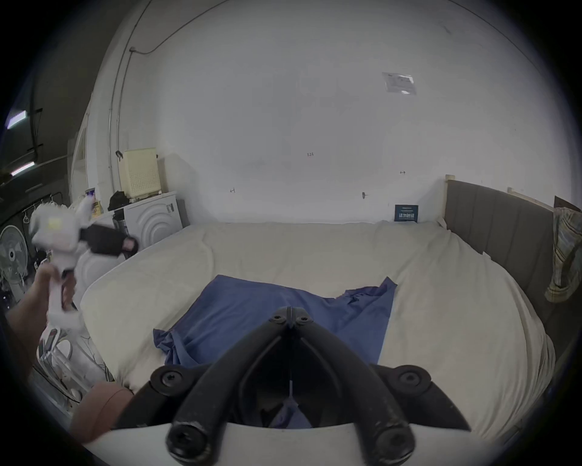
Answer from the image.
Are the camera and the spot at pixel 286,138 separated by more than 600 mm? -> Yes
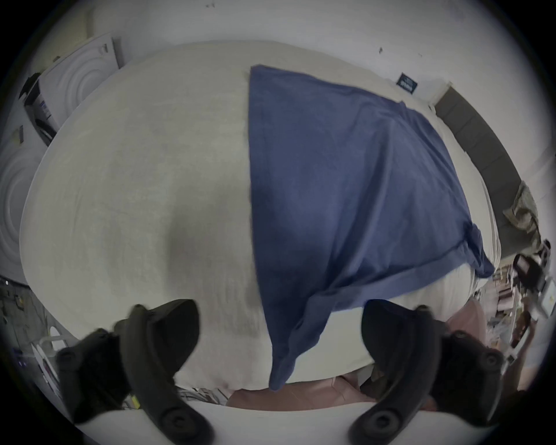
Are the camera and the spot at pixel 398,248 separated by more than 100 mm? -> Yes
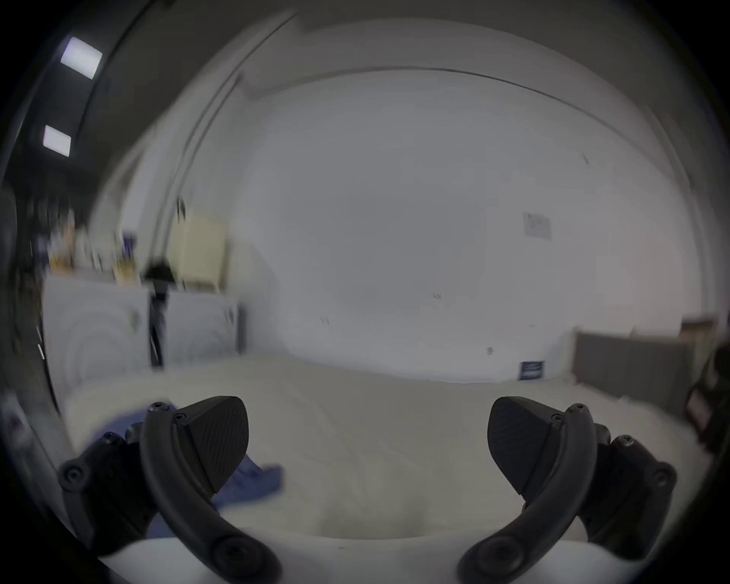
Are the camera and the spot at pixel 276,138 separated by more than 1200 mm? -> Yes
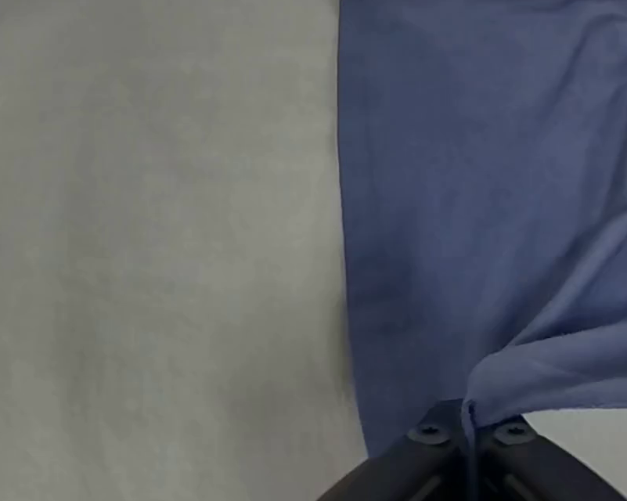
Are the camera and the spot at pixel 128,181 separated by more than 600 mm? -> No
